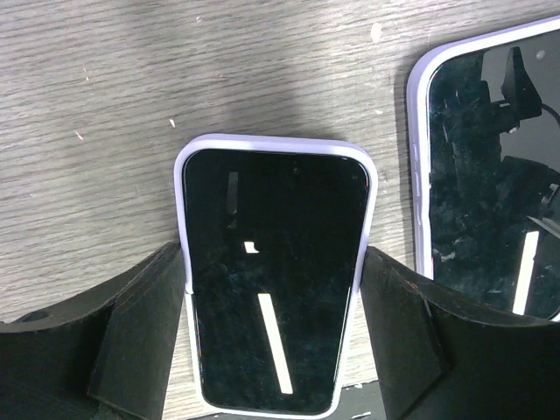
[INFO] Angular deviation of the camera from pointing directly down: 27°
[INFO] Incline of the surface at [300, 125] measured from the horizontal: 0°
